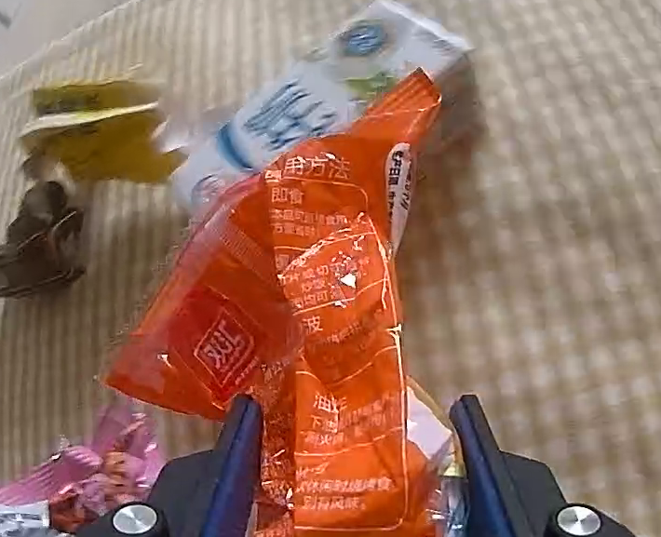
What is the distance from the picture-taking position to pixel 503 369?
0.574ft

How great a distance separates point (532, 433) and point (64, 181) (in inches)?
9.24

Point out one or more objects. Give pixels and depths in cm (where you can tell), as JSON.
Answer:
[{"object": "orange wrapper", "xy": [302, 316]}, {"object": "bench", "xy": [613, 242], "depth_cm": 17.5}]

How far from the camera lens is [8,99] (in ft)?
1.183

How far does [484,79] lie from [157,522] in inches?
7.96

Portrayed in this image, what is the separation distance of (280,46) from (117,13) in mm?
153

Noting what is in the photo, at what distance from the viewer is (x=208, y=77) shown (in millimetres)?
276

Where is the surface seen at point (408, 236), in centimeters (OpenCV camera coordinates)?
(2.8, -1.1, 20.5)

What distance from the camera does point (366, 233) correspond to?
0.117m

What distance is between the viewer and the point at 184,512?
0.082 meters

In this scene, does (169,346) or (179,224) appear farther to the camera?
(179,224)

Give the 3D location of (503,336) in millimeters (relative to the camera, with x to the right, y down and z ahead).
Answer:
(56, 22, 179)

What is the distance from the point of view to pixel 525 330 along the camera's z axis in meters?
0.177

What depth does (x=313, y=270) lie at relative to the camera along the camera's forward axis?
0.369 ft

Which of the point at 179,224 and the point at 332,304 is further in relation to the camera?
the point at 179,224

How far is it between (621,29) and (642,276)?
0.366ft

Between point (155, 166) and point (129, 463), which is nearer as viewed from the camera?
point (129, 463)

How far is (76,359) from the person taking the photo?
244mm
